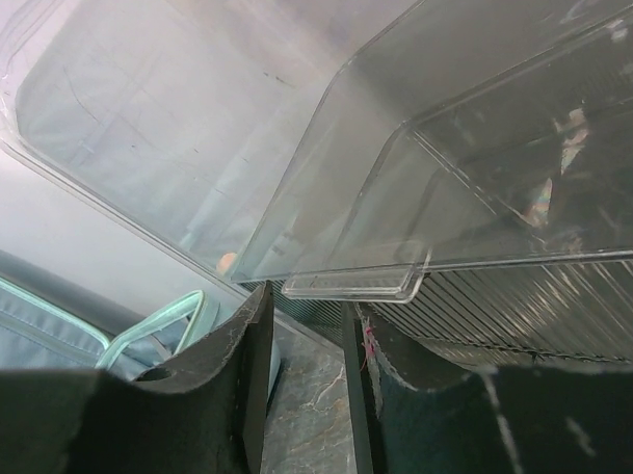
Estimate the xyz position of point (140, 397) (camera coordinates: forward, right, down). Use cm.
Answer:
(4.1, -1.8, 1.6)

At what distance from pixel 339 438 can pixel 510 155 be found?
251 mm

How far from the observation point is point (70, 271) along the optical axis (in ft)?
2.300

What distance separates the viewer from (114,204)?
8.48 inches

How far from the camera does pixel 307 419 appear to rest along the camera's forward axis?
369 millimetres

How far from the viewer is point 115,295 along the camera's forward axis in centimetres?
72.8

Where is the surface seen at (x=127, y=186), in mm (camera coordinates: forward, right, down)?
(220, -103, -27)

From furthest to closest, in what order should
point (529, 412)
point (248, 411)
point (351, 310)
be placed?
point (351, 310)
point (248, 411)
point (529, 412)

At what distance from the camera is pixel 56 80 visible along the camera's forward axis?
0.673 ft

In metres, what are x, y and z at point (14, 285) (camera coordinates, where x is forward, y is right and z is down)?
(0.697, -0.527, 0.084)

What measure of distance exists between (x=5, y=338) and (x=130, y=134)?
2.116ft

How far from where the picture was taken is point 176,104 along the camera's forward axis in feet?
0.801

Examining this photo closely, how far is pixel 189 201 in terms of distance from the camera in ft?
0.777

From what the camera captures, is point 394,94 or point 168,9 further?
point 394,94

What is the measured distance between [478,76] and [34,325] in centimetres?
77.6

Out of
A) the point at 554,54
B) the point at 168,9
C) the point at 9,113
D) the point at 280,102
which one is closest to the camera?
the point at 9,113

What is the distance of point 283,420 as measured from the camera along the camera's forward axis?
39.6 centimetres

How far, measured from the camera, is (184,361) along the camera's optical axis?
0.080 metres

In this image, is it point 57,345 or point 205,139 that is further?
point 57,345

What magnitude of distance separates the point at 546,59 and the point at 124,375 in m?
0.726

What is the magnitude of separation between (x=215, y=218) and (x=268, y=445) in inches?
10.19

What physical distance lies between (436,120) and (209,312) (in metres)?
0.272
